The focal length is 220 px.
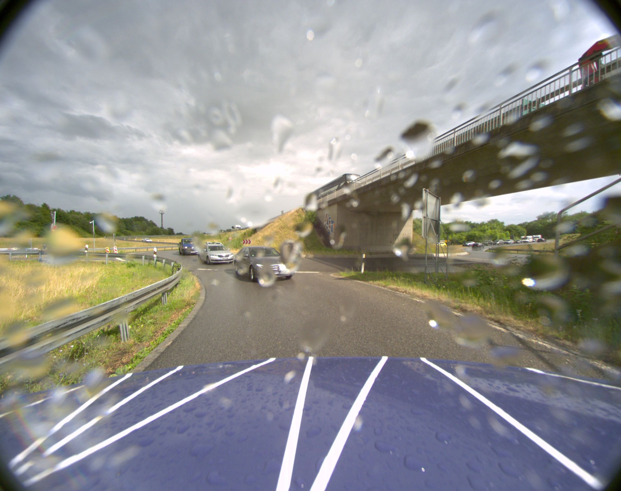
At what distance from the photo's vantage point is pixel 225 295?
7493mm

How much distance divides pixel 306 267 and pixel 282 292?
21.0 feet

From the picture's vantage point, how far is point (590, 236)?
513cm

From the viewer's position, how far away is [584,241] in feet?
17.6

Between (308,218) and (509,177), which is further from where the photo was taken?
(308,218)

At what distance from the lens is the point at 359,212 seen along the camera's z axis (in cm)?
2677

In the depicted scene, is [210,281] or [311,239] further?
[311,239]

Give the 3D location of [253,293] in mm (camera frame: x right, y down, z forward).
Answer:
(-2044, 1575, 7602)

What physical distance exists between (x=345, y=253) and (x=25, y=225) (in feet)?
389

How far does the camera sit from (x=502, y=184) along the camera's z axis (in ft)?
45.3

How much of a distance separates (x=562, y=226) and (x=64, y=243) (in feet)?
265

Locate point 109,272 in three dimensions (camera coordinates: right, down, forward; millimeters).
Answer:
(-12433, 1535, 13383)

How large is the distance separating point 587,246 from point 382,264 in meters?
11.2

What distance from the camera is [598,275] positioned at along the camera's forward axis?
14.0ft

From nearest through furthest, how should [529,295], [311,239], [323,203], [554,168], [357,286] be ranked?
[529,295]
[357,286]
[554,168]
[311,239]
[323,203]

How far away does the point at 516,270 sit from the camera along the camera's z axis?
7.58m

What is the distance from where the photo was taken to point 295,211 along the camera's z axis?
34.0m

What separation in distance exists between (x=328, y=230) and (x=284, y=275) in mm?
19624

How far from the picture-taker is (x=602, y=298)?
13.7 ft

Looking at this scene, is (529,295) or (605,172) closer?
(529,295)

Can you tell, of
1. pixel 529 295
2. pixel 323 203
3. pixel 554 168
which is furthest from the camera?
pixel 323 203

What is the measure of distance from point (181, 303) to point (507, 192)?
72.4ft

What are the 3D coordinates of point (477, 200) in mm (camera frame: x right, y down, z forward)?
(15499, -4427, 20348)
